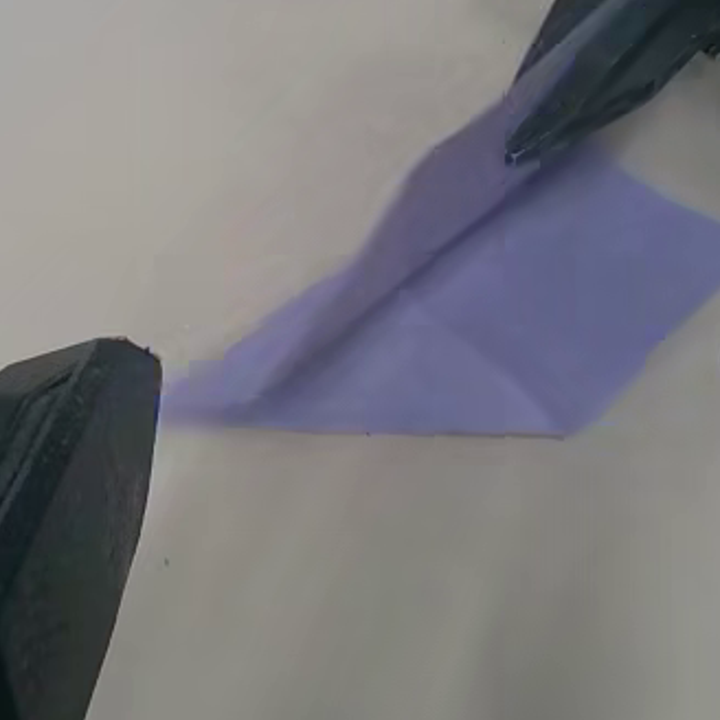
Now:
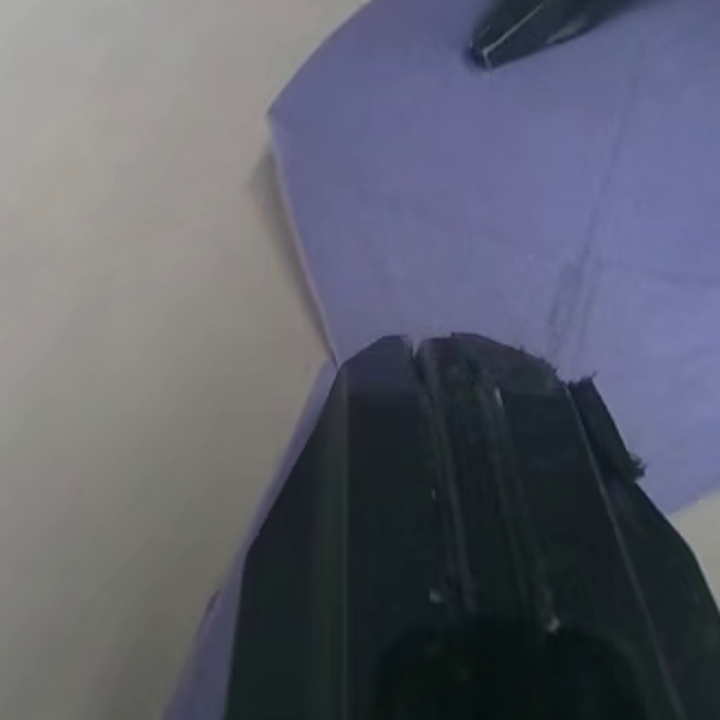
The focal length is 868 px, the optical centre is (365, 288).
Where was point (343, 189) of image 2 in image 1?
[419, 229]
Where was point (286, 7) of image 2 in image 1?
[399, 139]
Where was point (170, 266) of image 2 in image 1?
[334, 262]
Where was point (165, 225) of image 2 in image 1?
[333, 243]
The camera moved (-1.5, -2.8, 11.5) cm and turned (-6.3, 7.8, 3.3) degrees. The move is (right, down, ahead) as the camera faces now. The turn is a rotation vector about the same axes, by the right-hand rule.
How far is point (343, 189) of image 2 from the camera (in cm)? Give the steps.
Match in image 1: (419, 229)
Lens distortion: small
Without the rotation = (419, 229) rotated by (6.3, -7.8, -3.3) degrees = (294, 132)
Parallax in y = 132 - 189 = -57 px
Pixels from centre = 132 - 288 = -156 px
Depth = (focal length * move down - pixels from centre * move ahead) / parallax = (868 * (-2.8) - (-156) * 11.5) / (-57) = (-2430.4 - (-1794)) / (-57) = -636.4 / (-57) = 11.2 cm
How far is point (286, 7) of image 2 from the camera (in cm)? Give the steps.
Match in image 1: (399, 139)
Lens distortion: small
Without the rotation = (399, 139) rotated by (6.3, -7.8, -3.3) degrees = (268, 39)
Parallax in y = 39 - 7 = 32 px
Pixels from centre = 39 - 288 = -249 px
Depth = (focal length * move down - pixels from centre * move ahead) / parallax = (868 * (-2.8) - (-249) * 11.5) / 32 = (-2430.4 - (-2863.5)) / 32 = 433.1 / 32 = 13.5 cm
